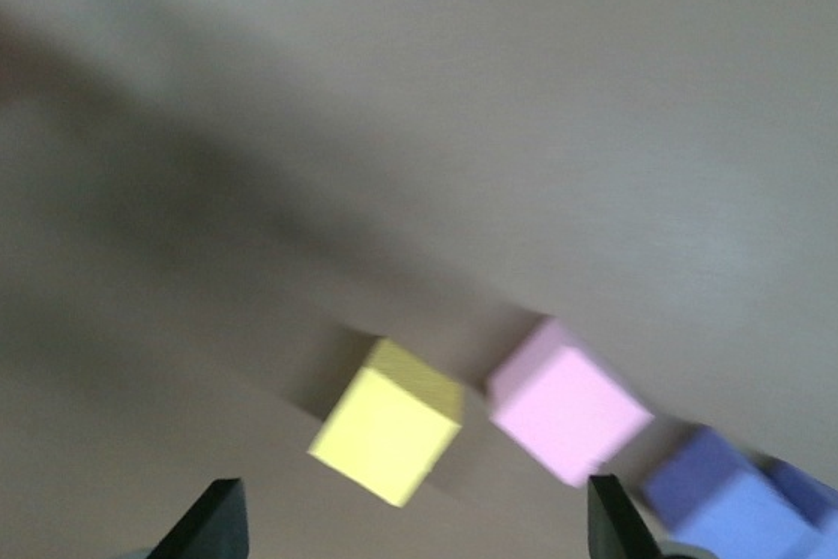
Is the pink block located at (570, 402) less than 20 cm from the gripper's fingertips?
yes

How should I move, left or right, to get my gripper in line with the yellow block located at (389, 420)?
left

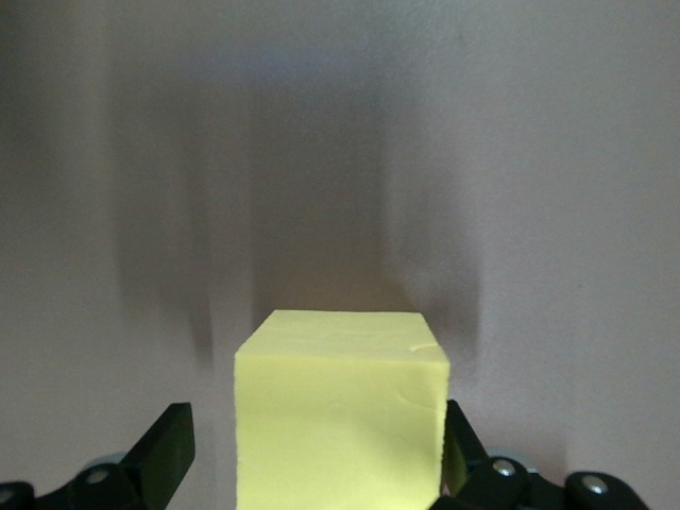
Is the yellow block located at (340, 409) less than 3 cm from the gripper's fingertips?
no

